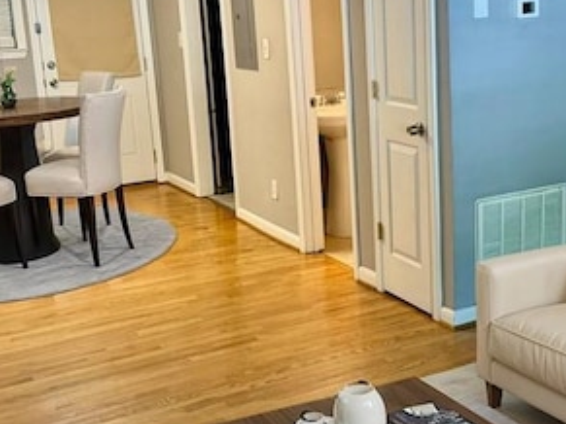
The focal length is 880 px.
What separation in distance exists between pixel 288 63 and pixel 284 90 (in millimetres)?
197

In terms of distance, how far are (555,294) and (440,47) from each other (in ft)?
4.24

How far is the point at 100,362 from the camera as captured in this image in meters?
3.99

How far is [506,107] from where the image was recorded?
401 cm

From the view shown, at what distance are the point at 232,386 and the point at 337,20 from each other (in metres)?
3.35

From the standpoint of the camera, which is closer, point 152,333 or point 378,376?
point 378,376

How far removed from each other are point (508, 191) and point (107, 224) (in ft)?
10.4

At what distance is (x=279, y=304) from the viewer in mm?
4579

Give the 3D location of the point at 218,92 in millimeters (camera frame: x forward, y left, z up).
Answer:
(7142, 506, 961)

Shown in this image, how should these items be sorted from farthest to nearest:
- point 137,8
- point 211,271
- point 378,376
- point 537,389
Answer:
point 137,8 → point 211,271 → point 378,376 → point 537,389

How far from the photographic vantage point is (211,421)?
337cm

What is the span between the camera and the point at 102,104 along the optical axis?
517 centimetres

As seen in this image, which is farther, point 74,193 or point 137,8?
point 137,8

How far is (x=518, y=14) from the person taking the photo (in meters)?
3.94

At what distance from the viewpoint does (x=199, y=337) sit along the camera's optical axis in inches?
165

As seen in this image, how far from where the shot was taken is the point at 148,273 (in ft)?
17.1

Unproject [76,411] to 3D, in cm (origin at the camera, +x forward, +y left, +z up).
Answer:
(354, 79, -77)

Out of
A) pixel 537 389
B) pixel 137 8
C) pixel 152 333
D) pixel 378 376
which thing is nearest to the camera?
pixel 537 389

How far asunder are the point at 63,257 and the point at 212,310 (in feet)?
4.74

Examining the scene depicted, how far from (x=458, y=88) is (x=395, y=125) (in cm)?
48

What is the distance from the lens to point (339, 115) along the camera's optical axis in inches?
213

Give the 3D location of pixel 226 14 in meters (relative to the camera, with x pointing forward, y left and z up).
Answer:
(5.91, 0.37, 1.31)

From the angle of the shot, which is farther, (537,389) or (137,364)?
(137,364)
